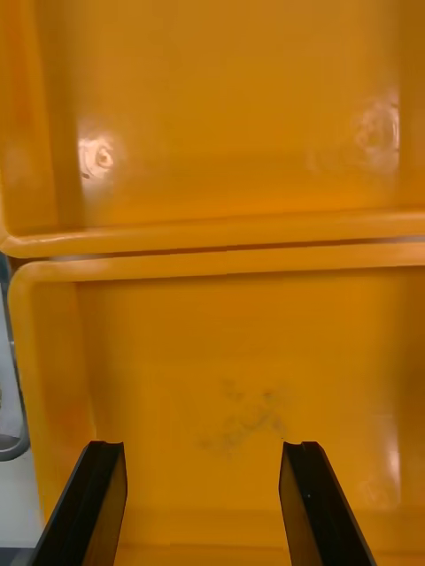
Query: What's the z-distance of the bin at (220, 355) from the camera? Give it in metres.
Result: 0.300
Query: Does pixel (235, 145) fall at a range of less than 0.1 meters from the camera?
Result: no
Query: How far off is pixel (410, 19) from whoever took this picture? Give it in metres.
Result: 0.252
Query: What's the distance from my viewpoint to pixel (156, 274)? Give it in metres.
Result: 0.230
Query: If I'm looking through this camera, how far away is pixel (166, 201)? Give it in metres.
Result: 0.285
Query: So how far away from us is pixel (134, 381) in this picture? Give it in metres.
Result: 0.310
